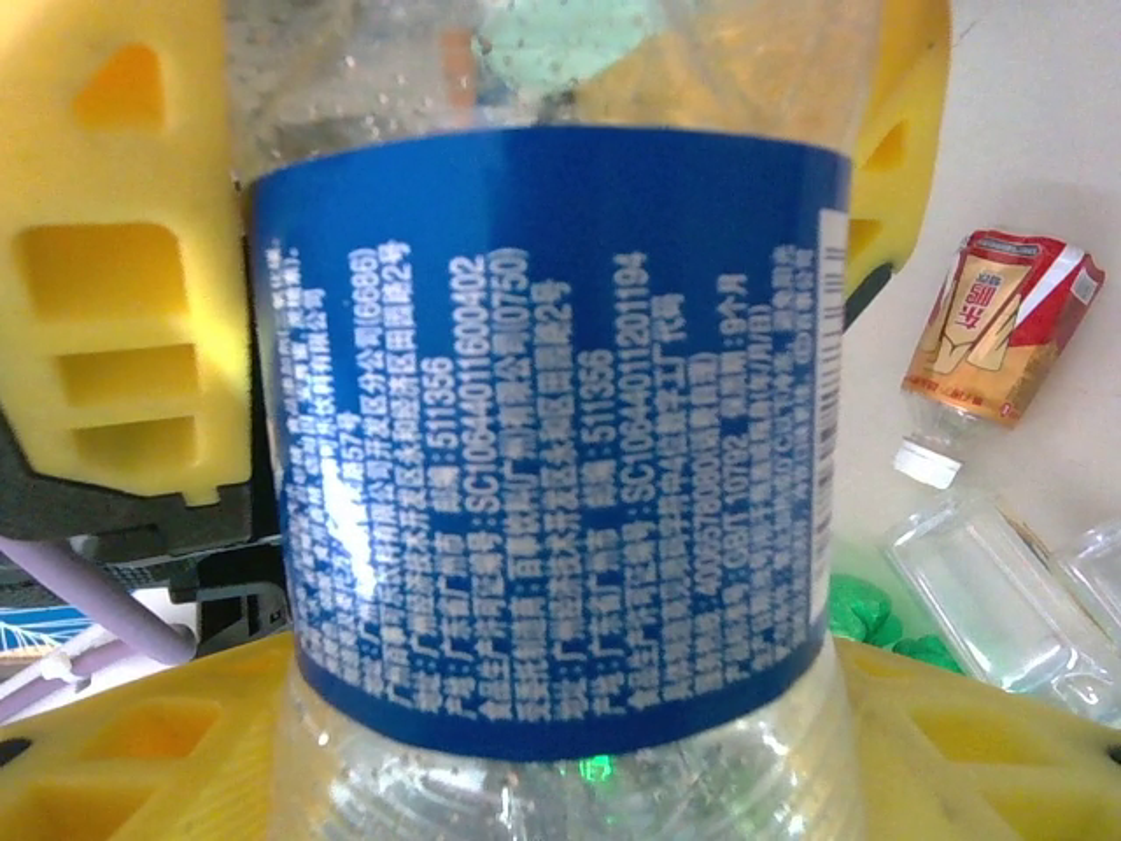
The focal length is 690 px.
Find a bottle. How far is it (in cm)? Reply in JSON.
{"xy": [550, 226], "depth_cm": 4.8}
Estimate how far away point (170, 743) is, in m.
0.072
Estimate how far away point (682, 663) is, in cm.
5.5
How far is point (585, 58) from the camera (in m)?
0.049
